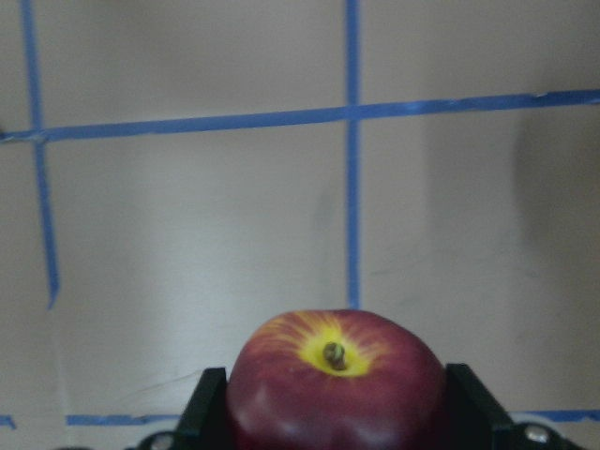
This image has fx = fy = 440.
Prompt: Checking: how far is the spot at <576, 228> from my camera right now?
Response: Roughly 31.1cm.

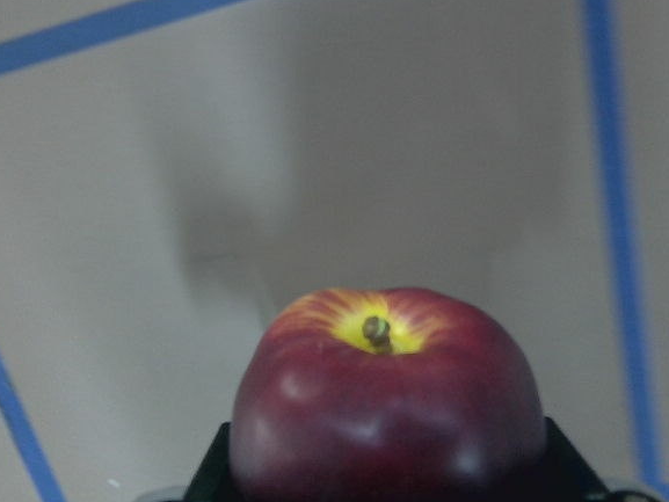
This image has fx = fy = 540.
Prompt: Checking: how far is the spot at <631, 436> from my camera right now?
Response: Roughly 22.1cm.

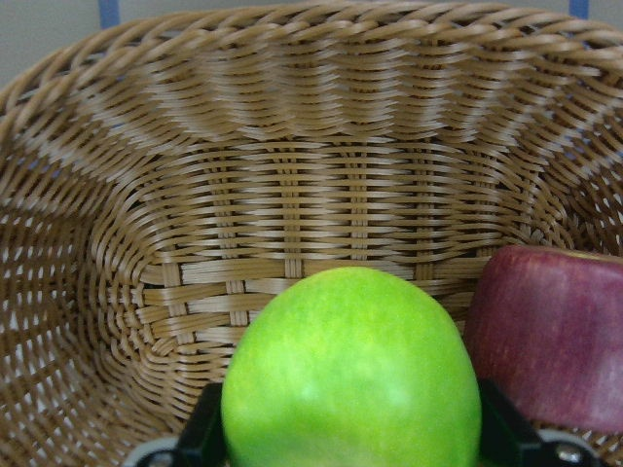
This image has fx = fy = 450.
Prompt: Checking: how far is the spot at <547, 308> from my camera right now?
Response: Roughly 17.3cm.

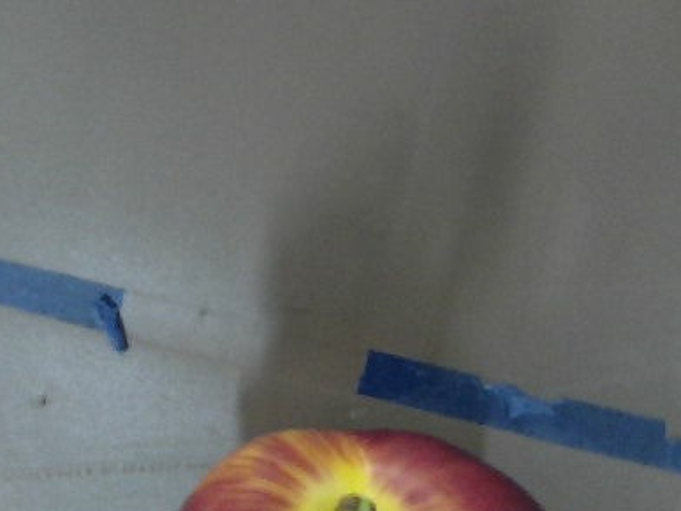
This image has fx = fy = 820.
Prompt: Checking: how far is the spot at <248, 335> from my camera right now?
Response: Roughly 16.3cm.

